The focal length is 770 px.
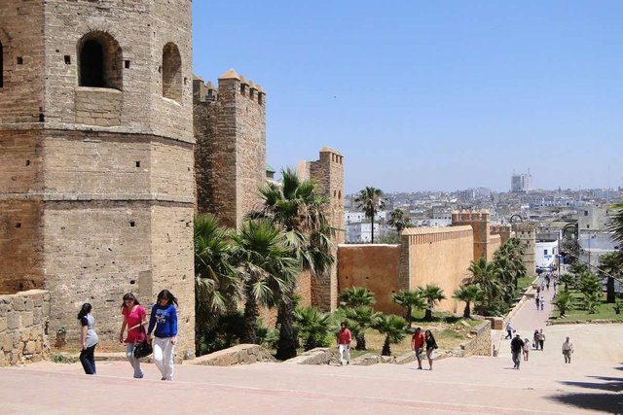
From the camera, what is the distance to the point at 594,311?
4534cm

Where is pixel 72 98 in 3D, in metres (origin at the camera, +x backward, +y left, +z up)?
(-13.66, 4.25, 1.94)

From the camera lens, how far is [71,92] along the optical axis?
44.8 ft

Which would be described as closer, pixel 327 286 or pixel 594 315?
pixel 327 286

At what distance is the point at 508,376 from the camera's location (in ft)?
53.9

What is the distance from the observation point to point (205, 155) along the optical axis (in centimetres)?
2317

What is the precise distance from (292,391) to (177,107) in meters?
7.63

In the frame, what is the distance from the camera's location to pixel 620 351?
29.3 m

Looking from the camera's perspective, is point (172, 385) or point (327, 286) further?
point (327, 286)

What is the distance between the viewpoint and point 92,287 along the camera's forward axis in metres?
13.7

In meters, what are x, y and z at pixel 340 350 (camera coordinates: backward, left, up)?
(-17.91, -0.67, -3.34)

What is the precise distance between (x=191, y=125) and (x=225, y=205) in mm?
7422

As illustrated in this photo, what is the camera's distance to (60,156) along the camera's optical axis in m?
13.5

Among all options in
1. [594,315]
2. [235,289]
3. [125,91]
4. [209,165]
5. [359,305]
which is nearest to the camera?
[125,91]

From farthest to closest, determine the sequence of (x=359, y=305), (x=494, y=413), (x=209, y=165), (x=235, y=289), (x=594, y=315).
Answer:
(x=594, y=315), (x=359, y=305), (x=209, y=165), (x=235, y=289), (x=494, y=413)

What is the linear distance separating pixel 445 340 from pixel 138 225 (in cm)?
1751

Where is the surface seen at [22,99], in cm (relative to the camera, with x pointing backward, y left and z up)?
(-1347, 506, 189)

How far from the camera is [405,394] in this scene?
10523 millimetres

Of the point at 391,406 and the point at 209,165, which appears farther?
the point at 209,165

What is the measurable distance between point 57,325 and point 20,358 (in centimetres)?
133

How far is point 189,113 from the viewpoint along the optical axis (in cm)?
1567

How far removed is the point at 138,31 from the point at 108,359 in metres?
5.93

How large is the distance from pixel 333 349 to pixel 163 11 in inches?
408
